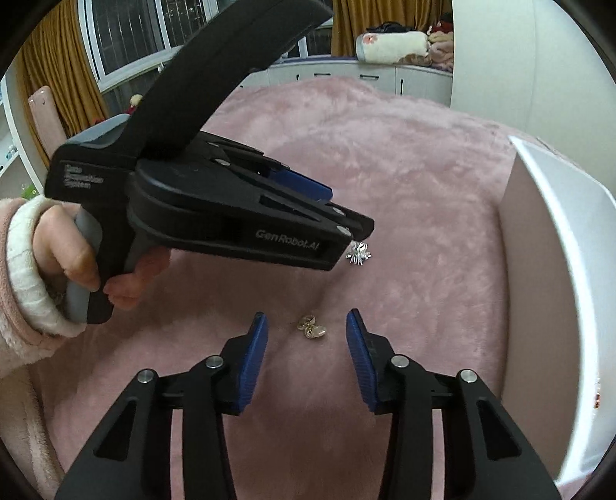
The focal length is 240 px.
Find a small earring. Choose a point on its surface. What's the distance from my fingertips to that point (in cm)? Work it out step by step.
Where the fingertips would meet: at (310, 320), depth ≈ 12.9 cm
Small earring: at (313, 330), depth ≈ 16.0 cm
Forward = object depth - fingertip depth = 16.0 - 12.9 = 3.1 cm
Right of the fingertips ≈ 0.2 cm
Down from the fingertips ≈ 1.6 cm
Distance = √(forward² + right² + down²) = √(3.1² + 0.2² + 1.6²) = 3.5 cm
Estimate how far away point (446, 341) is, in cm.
13.9
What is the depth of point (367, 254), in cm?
19.2
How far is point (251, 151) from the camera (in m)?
0.14
